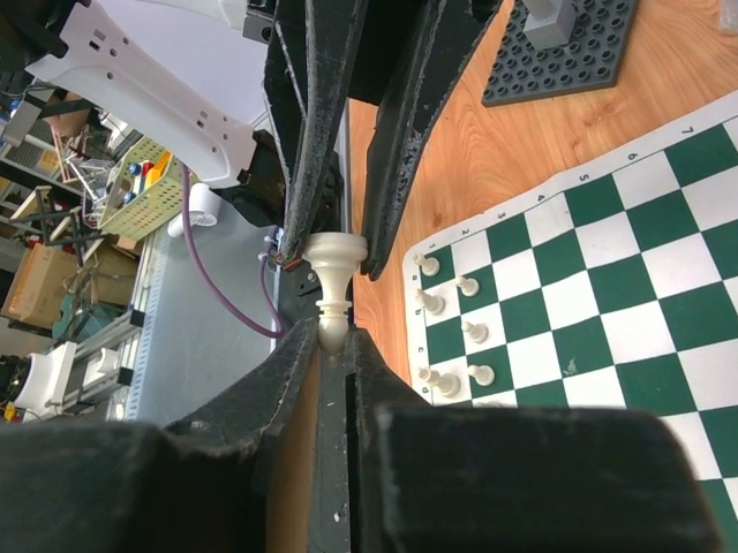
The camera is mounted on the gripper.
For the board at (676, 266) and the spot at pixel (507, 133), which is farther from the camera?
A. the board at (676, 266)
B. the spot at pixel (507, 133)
B. the spot at pixel (507, 133)

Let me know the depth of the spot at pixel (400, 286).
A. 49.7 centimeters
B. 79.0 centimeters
A. 49.7 centimeters

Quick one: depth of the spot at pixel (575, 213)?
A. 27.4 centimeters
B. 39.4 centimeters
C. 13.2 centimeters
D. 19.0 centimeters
B. 39.4 centimeters

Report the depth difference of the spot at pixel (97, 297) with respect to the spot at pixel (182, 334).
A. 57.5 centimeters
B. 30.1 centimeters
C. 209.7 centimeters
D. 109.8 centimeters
C. 209.7 centimeters

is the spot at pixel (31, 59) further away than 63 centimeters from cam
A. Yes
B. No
B. No

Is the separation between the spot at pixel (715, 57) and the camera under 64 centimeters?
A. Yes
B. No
A. Yes

